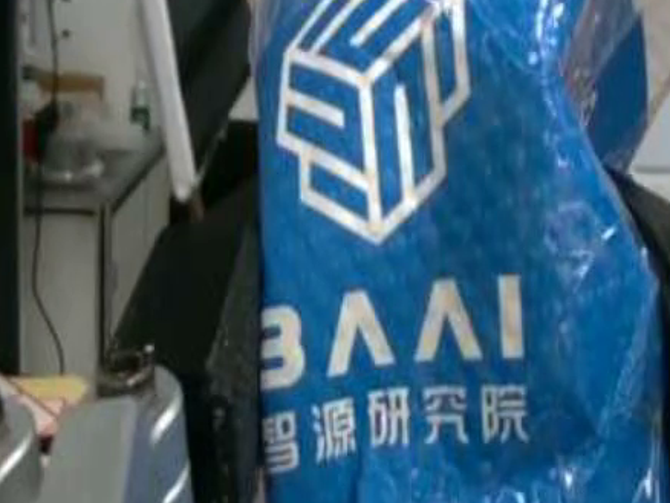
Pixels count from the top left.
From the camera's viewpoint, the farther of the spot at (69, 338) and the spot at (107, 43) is the spot at (107, 43).
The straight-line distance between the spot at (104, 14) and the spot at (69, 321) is 0.81 m.
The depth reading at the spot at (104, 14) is 2.11 m.
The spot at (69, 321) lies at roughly 1.59 m from the camera.
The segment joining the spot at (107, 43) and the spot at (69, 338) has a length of 0.79 m.
